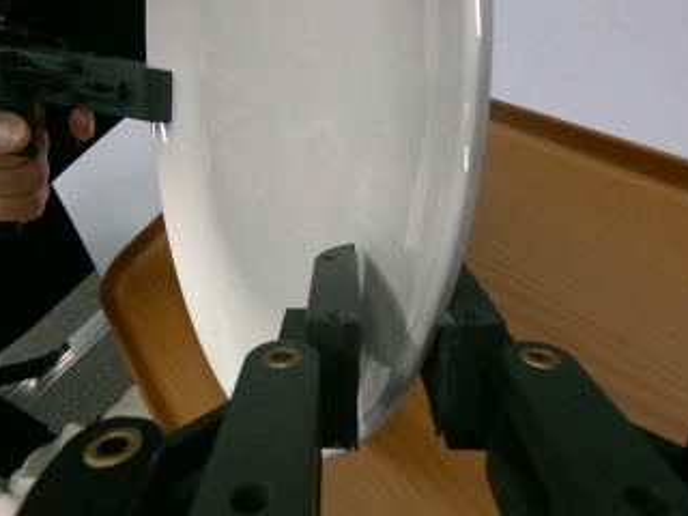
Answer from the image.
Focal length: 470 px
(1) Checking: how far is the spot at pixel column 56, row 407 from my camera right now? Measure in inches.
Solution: 56.1 in
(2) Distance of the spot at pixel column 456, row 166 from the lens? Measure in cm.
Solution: 6.5 cm
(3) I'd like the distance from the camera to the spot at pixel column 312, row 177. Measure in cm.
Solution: 13.5 cm
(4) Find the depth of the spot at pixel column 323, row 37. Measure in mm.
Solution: 122 mm
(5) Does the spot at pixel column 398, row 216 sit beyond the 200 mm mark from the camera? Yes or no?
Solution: No
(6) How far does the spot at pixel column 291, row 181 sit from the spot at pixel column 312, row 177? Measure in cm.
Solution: 1.7 cm
